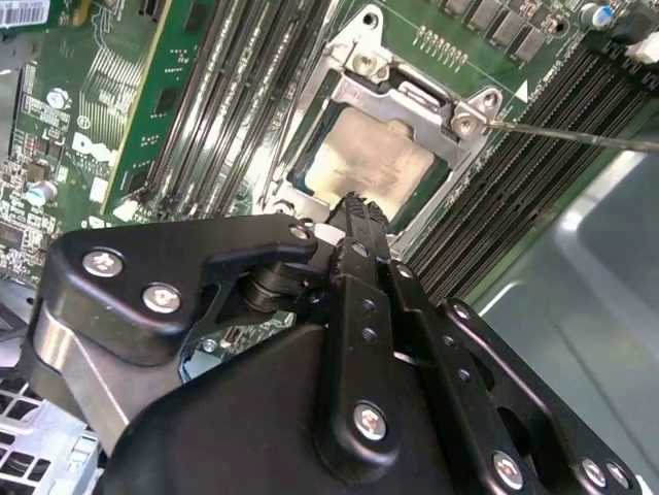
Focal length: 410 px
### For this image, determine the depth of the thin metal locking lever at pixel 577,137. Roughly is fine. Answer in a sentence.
Measured from the camera, the thin metal locking lever at pixel 577,137 is 0.12m away.

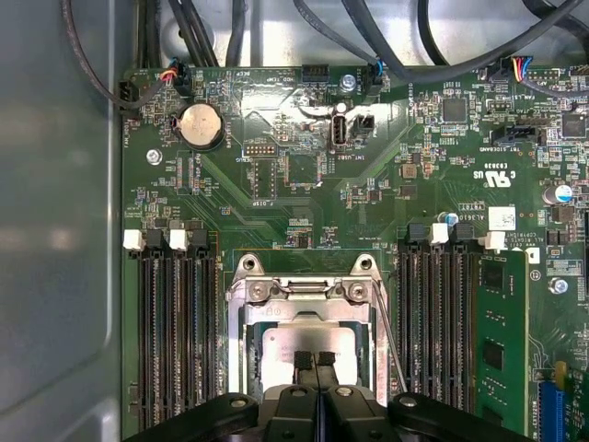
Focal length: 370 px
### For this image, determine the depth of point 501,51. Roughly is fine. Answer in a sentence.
Measured from the camera, point 501,51 is 0.17m away.

